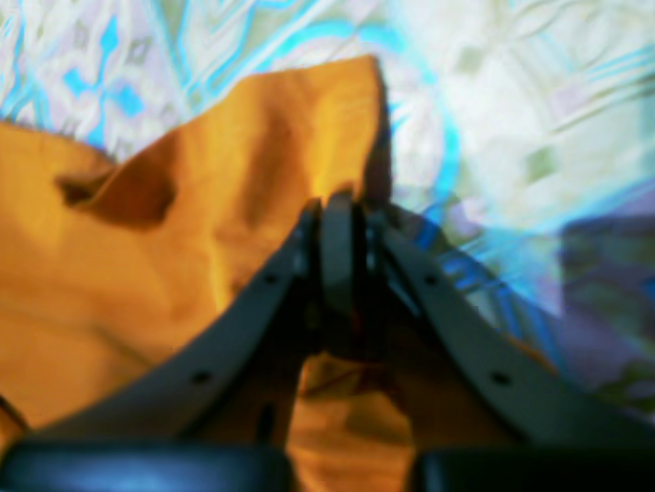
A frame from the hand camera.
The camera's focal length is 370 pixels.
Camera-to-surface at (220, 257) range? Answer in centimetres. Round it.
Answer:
14 cm
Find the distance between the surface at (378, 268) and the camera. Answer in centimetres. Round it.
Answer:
9 cm
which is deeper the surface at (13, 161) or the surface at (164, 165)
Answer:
The surface at (13, 161)
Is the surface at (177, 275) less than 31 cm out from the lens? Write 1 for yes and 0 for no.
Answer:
1
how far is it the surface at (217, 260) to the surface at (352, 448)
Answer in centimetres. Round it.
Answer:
8 cm
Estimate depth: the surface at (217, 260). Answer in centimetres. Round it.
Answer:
14 cm
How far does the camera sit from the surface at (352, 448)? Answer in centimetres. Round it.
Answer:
11 cm
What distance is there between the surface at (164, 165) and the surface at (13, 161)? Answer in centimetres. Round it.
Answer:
16 cm
